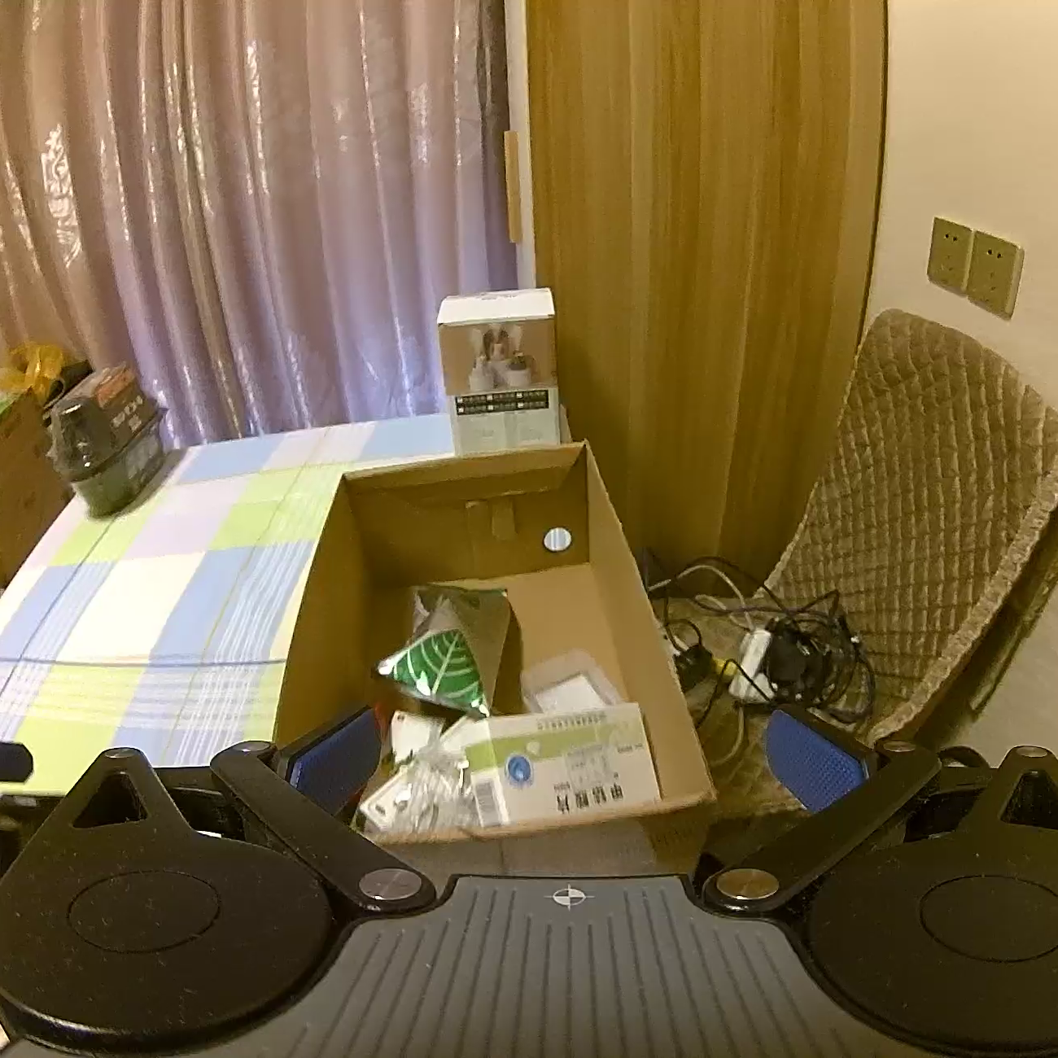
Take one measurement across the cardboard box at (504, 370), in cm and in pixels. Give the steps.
Actual size ~ 12.8 cm
Opposite edges: (442, 377), (556, 365)
Size in the image = sqrt((556 - 442)**2 + (377 - 365)**2) = 115 px
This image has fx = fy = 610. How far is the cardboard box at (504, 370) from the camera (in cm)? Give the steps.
Depth = focal length * actual size / size in the image = 610 * 12.8 / 115 = 67.9 cm
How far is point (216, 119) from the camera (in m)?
1.062
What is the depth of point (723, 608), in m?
0.958
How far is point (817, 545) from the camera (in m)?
0.883
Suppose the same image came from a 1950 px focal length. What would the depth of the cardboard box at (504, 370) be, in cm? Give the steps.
Depth = focal length * actual size / size in the image = 1950 * 12.8 / 115 = 217.0 cm
